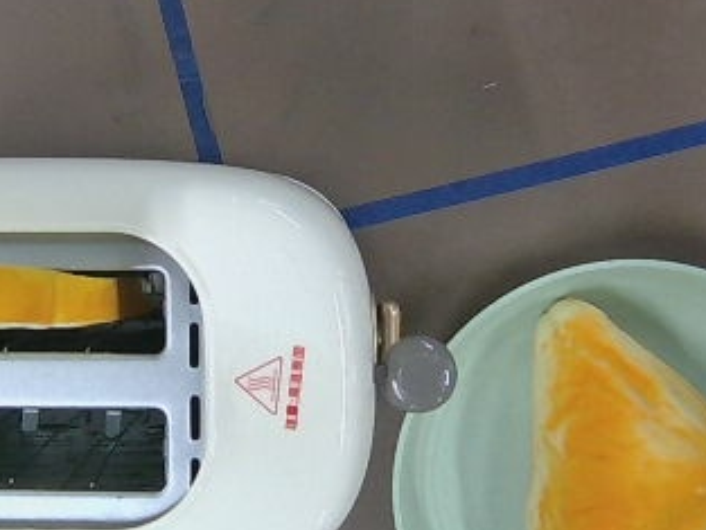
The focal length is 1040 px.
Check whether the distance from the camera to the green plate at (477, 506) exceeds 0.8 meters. no
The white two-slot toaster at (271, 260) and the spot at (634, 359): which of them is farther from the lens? the spot at (634, 359)
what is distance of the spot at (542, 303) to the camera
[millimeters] 465 millimeters
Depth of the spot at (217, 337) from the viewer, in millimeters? 306 millimeters
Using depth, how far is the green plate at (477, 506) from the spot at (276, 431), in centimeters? 20.3 centimeters
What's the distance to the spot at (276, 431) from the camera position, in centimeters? 30.8 centimeters
